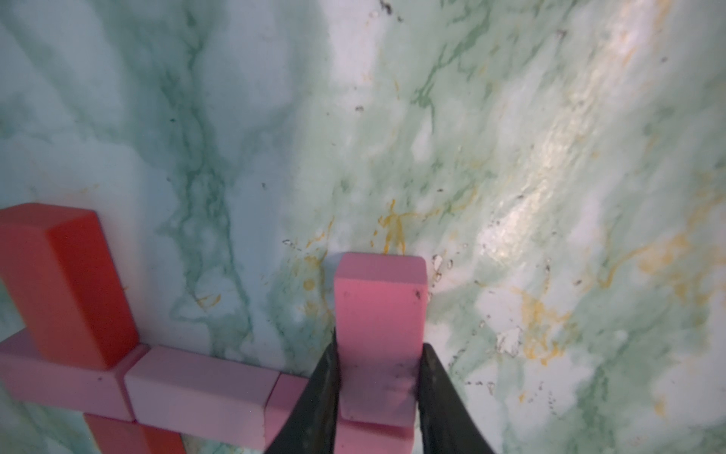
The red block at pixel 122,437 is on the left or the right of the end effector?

left

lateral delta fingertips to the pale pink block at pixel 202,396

left: 7.0 cm

